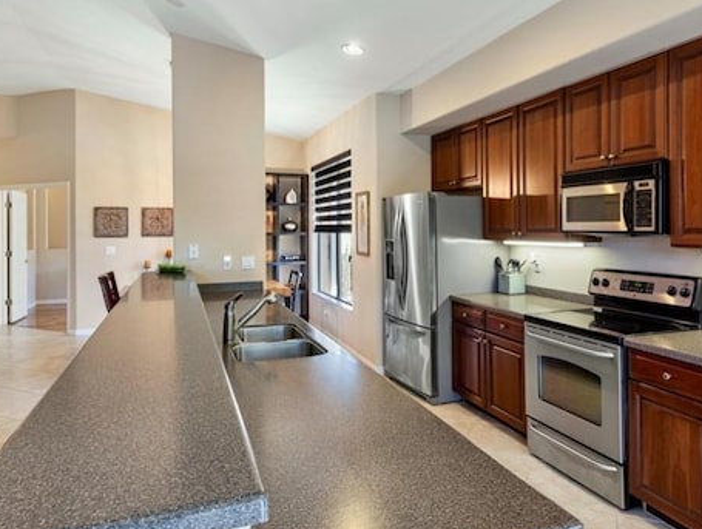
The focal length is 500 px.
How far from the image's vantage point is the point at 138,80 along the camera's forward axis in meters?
5.69

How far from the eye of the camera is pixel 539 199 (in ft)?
11.2

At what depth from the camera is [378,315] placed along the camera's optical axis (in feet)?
15.9

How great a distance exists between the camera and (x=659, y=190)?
8.23 feet

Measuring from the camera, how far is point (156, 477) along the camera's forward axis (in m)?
0.71

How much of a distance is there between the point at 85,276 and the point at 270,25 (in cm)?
491

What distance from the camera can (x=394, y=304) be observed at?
4.47 metres

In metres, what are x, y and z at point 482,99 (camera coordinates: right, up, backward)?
(0.95, 1.19, -3.46)

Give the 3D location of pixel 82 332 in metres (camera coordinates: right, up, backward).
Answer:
(-3.57, -0.88, -6.79)

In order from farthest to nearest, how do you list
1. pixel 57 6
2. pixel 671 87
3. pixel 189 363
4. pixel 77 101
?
pixel 77 101 > pixel 57 6 > pixel 671 87 > pixel 189 363

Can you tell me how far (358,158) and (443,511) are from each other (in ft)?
14.5

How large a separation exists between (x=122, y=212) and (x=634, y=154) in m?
6.36

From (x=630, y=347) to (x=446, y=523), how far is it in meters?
1.89

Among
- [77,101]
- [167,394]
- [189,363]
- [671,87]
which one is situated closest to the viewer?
[167,394]

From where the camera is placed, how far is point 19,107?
264 inches

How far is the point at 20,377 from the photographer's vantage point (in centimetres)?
505

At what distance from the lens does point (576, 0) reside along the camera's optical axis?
259 centimetres

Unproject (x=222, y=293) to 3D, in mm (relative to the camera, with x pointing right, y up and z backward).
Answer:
(-1003, -219, -3951)

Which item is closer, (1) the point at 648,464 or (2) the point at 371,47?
(1) the point at 648,464

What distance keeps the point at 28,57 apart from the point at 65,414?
18.6ft

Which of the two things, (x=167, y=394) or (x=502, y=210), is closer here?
(x=167, y=394)

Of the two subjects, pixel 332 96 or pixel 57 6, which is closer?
pixel 57 6

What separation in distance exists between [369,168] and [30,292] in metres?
7.33
